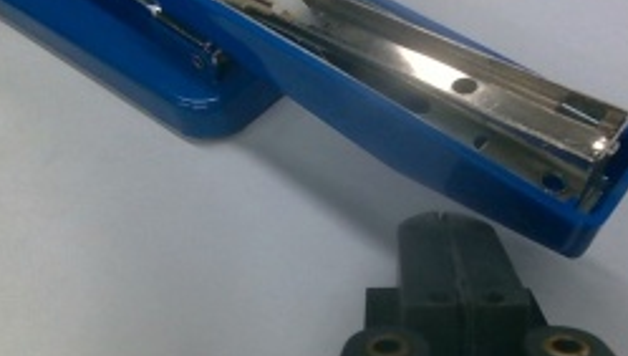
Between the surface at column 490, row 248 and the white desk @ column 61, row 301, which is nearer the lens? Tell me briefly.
The surface at column 490, row 248, I think.
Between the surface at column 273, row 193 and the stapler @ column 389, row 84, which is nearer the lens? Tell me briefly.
The stapler @ column 389, row 84, I think.
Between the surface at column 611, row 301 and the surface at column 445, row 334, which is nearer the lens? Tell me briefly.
The surface at column 445, row 334, I think.
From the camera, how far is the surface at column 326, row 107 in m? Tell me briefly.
Somewhere near 0.11 m.
